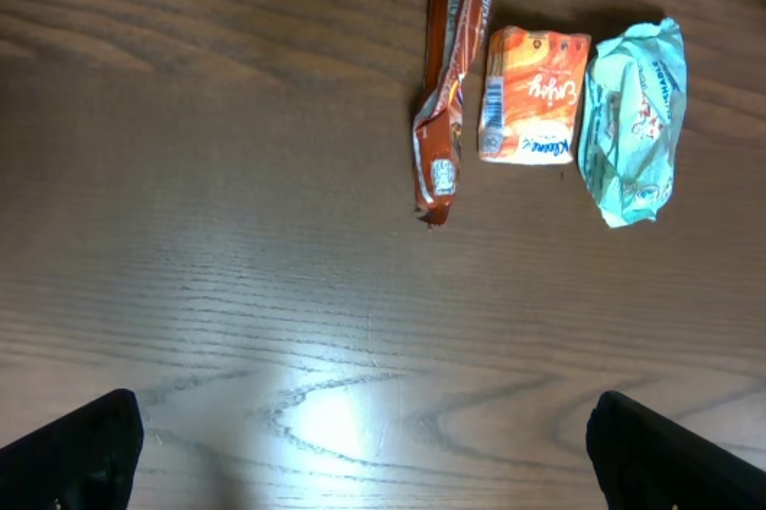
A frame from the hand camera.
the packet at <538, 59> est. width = 5 centimetres
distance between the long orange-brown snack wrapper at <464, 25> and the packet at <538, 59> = 5 centimetres
